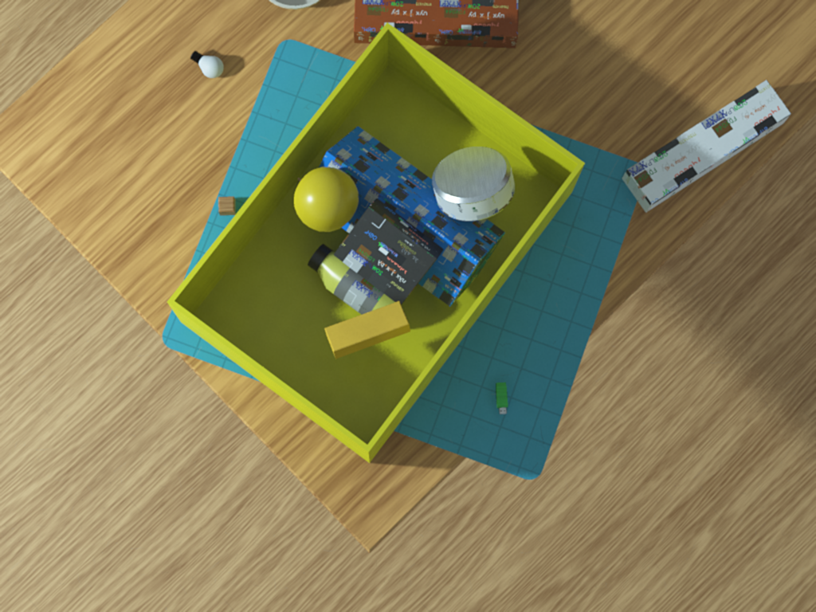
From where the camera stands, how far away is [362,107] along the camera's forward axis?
6.056 ft

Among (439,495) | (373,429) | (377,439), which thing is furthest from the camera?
(439,495)

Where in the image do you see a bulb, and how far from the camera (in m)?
[208, 64], 1.831 m

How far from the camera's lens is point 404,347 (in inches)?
70.66

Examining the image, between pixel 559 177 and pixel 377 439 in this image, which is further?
pixel 559 177

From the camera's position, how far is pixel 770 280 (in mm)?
2616

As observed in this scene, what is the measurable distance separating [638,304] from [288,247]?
94.0 centimetres

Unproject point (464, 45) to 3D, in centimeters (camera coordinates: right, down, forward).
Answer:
(6.5, -29.7, 186.1)

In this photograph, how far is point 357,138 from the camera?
177.0 cm

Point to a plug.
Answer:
(501, 398)

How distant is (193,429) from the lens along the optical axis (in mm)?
2558

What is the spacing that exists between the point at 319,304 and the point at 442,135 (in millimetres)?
239

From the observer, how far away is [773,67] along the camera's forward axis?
186.6 centimetres

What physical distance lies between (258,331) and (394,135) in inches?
10.60

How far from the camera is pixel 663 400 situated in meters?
2.577

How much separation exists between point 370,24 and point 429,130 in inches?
5.35

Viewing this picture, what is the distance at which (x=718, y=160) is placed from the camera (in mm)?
1803

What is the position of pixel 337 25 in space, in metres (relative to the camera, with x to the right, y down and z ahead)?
(-0.081, -0.322, 1.868)
